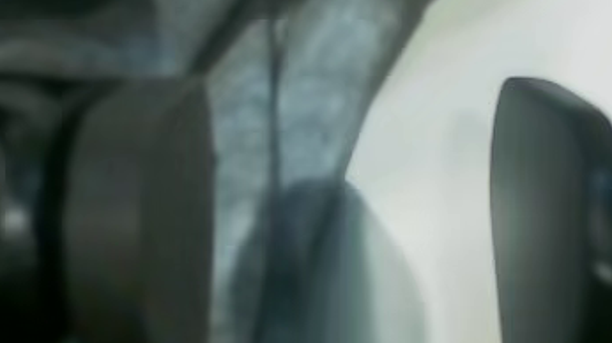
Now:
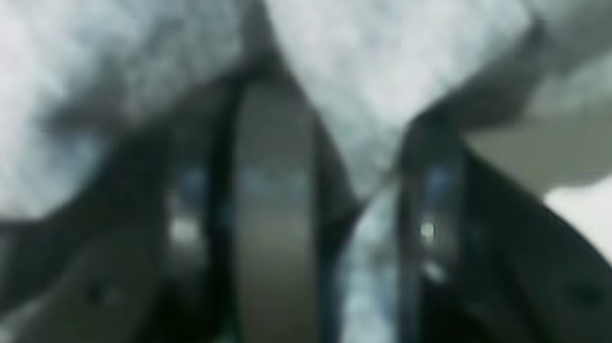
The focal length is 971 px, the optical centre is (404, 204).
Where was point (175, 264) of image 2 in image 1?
on the gripper
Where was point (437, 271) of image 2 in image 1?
on the gripper
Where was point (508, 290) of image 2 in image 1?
on the gripper
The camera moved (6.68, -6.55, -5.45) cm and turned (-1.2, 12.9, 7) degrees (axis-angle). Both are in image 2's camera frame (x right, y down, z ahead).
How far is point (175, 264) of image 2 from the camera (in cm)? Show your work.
Match in image 1: it moves with the camera, so can't triangulate
Depth ≈ 8.7 cm
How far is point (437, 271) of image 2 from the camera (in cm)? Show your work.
Match in image 1: it moves with the camera, so can't triangulate
Depth ≈ 9.0 cm
